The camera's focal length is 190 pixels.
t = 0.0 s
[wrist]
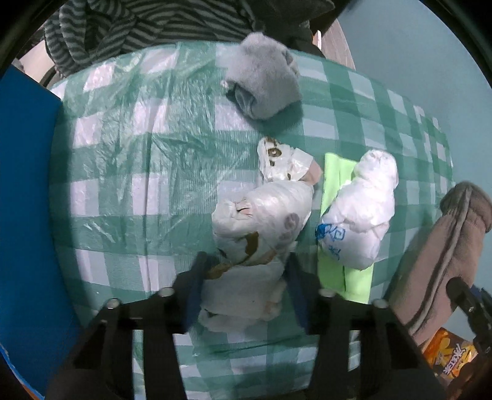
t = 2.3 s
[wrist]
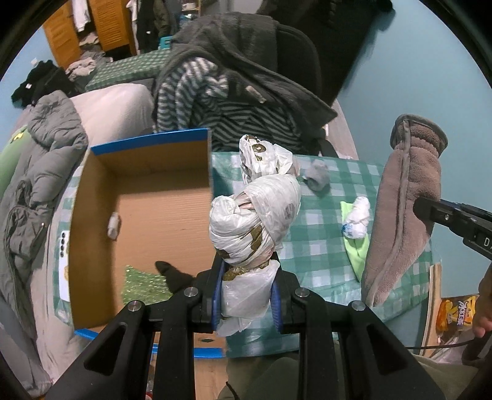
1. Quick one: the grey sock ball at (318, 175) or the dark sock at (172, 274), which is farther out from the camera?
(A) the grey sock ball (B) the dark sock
(A) the grey sock ball
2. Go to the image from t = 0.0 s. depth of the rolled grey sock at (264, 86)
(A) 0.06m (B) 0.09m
(B) 0.09m
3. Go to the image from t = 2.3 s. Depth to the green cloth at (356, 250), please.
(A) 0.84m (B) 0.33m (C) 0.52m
(B) 0.33m
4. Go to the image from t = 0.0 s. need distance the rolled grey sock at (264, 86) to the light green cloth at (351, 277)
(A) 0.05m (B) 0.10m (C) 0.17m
(C) 0.17m
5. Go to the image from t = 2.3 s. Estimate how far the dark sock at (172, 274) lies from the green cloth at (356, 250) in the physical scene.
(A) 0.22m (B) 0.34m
(B) 0.34m
